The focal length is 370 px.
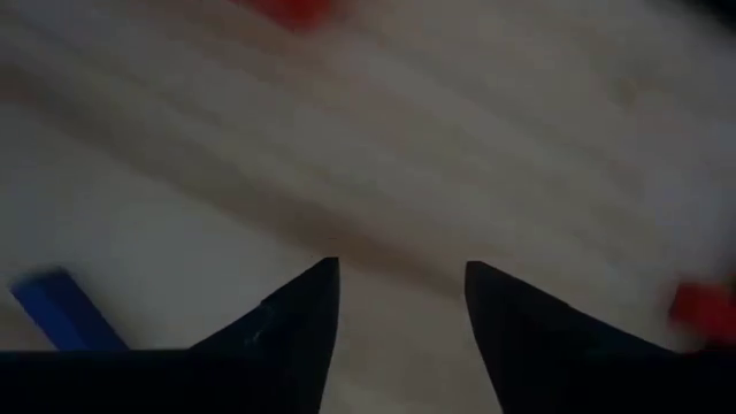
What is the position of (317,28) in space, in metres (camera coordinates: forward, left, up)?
(0.242, 0.035, 0.118)

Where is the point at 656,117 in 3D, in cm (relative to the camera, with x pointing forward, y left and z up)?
(26.0, -20.0, 6.4)

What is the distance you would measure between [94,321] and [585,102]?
1.134 ft

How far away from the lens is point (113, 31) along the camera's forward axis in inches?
9.15

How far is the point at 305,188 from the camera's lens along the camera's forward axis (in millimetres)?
243

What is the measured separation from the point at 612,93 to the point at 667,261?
0.125m

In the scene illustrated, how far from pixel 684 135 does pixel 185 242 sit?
0.349 metres

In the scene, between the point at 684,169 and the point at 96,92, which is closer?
the point at 96,92

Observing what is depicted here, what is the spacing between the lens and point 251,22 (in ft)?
0.784

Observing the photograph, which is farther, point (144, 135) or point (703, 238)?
point (703, 238)

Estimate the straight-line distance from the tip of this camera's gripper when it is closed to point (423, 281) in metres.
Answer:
0.145

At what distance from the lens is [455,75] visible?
249 mm

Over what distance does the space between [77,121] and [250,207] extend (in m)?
0.119

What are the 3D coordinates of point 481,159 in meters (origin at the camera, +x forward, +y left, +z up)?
(0.251, -0.074, 0.034)

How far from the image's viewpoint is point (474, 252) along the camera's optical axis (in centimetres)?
25.2

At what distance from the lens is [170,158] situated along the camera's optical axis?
0.774 ft

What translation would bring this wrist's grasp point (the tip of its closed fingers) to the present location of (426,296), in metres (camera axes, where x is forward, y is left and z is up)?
(0.140, -0.026, -0.039)

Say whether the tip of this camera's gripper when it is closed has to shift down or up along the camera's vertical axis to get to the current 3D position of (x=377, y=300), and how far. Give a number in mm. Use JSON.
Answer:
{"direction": "down", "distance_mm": 42}

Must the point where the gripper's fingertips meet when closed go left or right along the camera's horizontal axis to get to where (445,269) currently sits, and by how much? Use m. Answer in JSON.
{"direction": "right", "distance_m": 0.039}

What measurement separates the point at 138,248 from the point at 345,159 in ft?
0.470

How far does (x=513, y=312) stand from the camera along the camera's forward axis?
0.077 meters

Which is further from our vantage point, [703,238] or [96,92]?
[703,238]

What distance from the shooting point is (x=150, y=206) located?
23.5 centimetres

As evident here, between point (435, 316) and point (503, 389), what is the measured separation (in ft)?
0.561

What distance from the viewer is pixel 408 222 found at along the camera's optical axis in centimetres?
24.8
